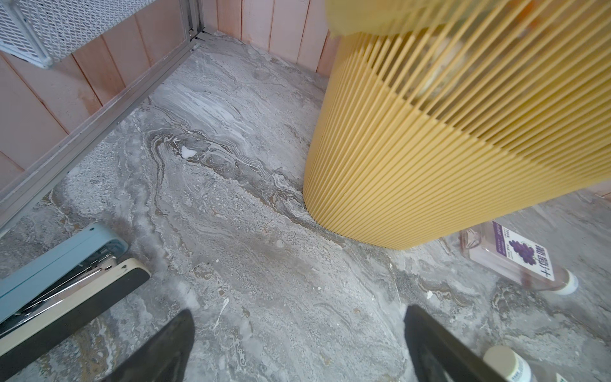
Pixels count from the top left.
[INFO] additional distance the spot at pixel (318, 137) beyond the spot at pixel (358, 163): 60mm.
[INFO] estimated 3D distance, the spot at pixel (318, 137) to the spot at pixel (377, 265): 182mm.
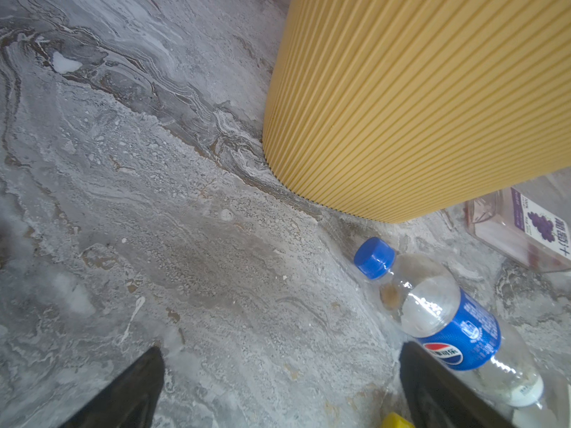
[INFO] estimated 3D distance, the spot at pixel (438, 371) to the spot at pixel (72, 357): 196mm.
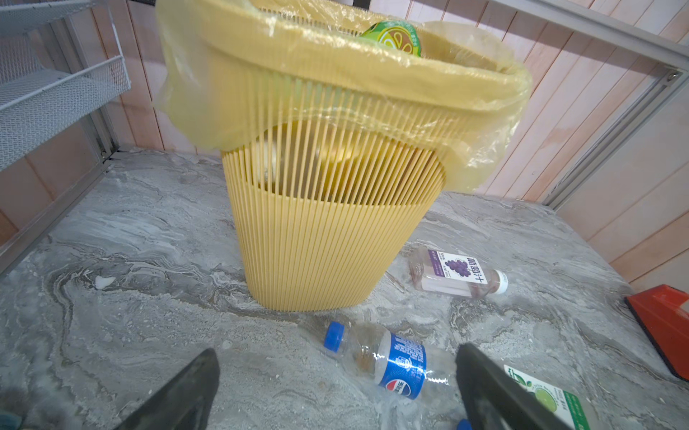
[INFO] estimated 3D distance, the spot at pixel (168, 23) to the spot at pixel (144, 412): 165mm.
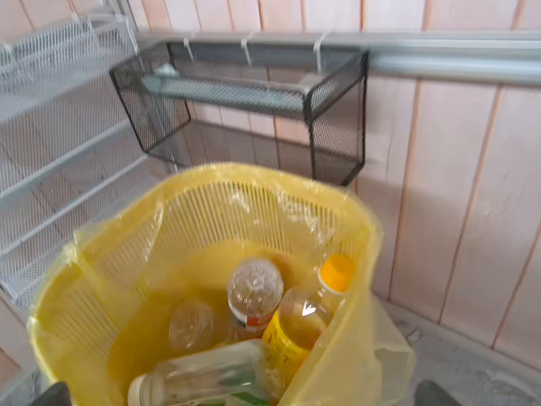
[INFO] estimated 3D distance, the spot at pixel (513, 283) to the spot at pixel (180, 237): 416mm.
